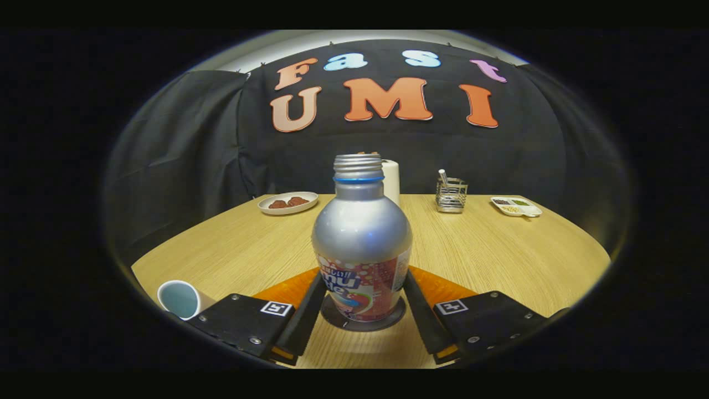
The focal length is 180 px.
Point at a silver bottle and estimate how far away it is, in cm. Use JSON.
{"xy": [363, 237], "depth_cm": 9.7}
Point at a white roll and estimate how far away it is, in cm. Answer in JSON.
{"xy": [390, 167], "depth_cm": 51.3}
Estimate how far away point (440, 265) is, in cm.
26.4
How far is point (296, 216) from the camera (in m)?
0.556
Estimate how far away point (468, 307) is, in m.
0.065
